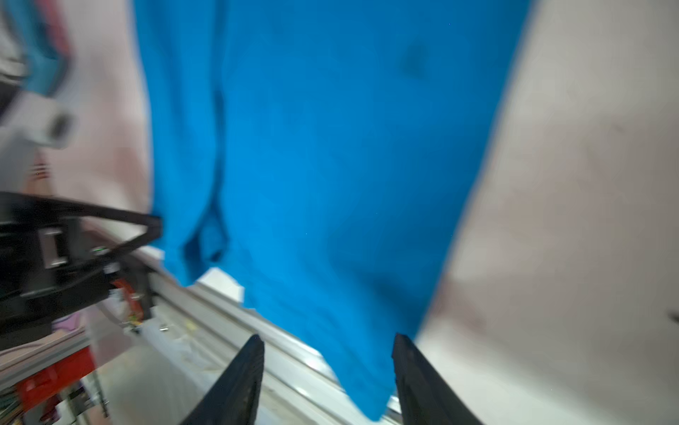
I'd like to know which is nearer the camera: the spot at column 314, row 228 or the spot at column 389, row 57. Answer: The spot at column 389, row 57
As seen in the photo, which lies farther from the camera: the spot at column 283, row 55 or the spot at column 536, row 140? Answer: The spot at column 283, row 55
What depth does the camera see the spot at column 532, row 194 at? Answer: 8.4 centimetres
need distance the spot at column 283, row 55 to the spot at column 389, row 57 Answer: 5.0 centimetres
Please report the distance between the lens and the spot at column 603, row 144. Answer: 7.2 centimetres
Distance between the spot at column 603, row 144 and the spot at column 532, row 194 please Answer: 2.1 centimetres
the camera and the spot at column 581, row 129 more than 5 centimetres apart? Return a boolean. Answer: True
